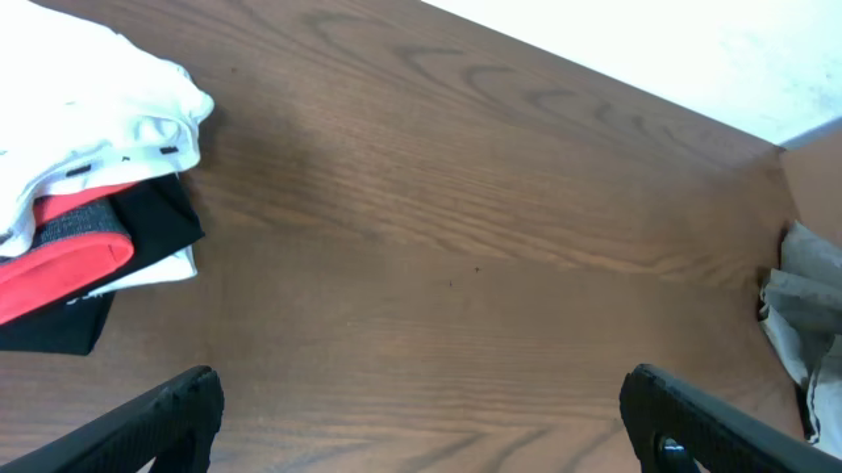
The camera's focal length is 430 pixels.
Would the gripper still be short of the fabric near [83, 247] after advancing 200mm in the direction it points? Answer in JSON.
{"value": false}
Estimate how far the fabric near [83, 247] sits to the left or right of the gripper tips. (Unit: millimeters) Answer in JSON. Count right as positive.
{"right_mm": -189}
